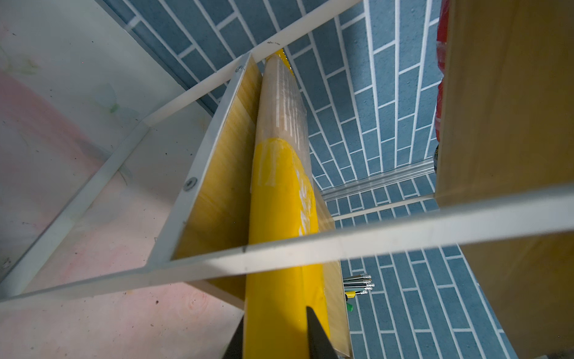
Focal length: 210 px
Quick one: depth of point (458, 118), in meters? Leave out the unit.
0.212
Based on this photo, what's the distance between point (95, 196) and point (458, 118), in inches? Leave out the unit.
14.0
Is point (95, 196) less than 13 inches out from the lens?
Yes.
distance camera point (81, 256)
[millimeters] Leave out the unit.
165
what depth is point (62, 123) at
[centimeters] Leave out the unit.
18.5
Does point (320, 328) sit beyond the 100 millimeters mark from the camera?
No.
